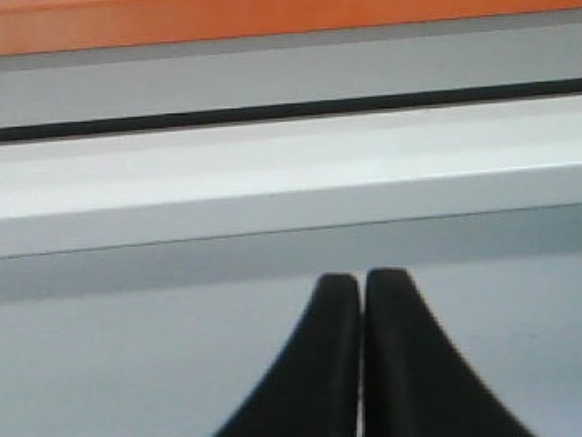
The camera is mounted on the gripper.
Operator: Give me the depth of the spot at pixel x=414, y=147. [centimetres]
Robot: 35.7
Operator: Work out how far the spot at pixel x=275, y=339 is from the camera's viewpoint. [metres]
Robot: 0.390
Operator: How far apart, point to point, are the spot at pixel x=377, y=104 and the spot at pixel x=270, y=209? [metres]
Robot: 0.082
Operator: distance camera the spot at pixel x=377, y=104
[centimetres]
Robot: 39.0
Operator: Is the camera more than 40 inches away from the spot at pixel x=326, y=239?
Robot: No
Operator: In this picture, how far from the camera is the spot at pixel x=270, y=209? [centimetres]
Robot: 34.9
